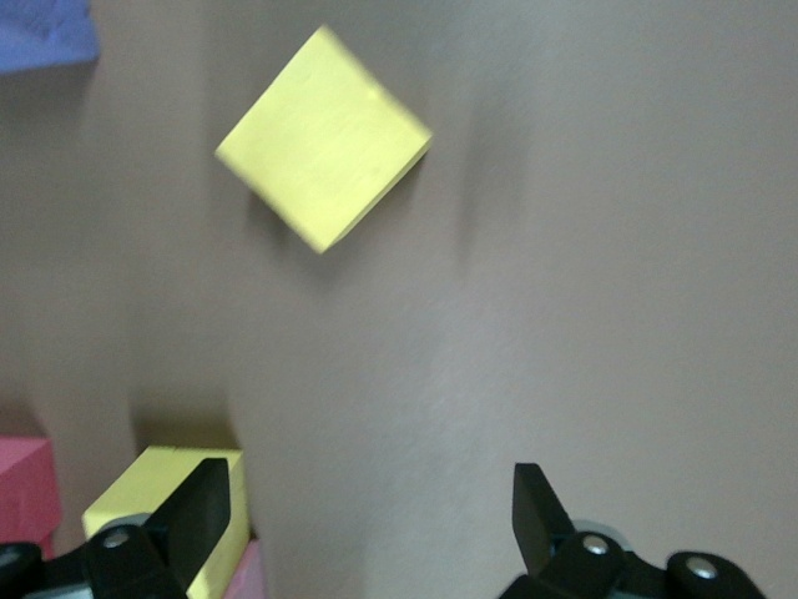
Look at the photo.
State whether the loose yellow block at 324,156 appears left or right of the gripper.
left
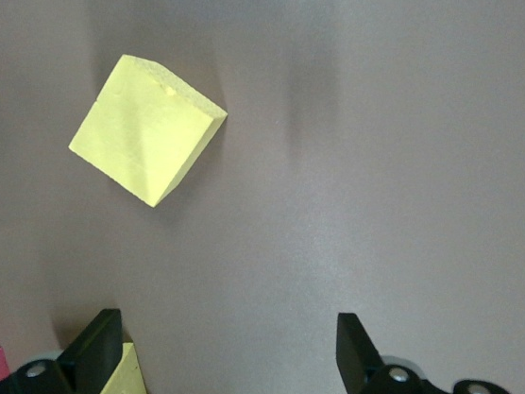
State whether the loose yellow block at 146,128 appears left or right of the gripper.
left
